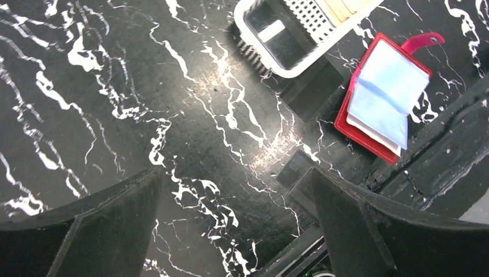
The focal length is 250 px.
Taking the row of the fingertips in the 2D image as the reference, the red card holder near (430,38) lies above it.
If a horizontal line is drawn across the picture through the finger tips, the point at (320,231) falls below it.
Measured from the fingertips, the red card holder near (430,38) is 13.5 inches away.
